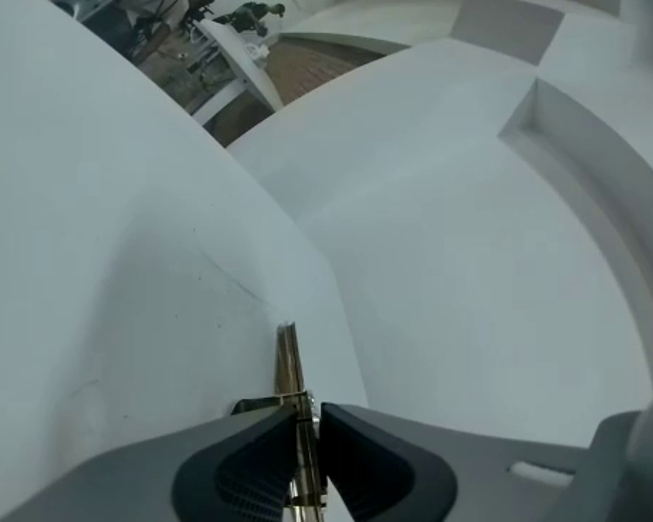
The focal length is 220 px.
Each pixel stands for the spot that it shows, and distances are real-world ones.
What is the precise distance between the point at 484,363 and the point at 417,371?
4.91 inches

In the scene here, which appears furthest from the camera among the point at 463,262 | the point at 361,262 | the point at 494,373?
the point at 361,262

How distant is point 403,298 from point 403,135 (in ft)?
1.294

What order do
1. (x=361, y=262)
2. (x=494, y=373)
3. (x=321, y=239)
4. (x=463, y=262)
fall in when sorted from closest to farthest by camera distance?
(x=494, y=373) < (x=463, y=262) < (x=361, y=262) < (x=321, y=239)

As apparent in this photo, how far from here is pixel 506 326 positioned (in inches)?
12.92

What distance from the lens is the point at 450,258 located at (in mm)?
431

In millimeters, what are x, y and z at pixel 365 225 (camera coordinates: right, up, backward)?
(100, 92, -554)

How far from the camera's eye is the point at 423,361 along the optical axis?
1.196ft

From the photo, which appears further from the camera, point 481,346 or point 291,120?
point 291,120

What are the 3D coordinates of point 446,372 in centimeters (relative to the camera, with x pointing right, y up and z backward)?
(22.4, -19.6, -33.8)

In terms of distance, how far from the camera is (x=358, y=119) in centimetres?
51.5

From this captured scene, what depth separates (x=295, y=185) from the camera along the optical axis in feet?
1.872

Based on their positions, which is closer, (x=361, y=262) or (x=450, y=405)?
(x=450, y=405)

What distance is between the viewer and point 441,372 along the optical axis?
1.119 ft

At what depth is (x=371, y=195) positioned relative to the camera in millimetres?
586

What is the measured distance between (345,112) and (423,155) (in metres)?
0.226

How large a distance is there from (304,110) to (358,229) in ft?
1.341

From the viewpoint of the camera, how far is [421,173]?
1.822 feet

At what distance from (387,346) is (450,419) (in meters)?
0.182

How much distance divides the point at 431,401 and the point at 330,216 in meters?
0.505

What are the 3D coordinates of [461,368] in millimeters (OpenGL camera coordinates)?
(250, -184, -329)

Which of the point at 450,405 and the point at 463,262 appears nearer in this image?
the point at 450,405

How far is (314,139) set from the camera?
55.8 cm
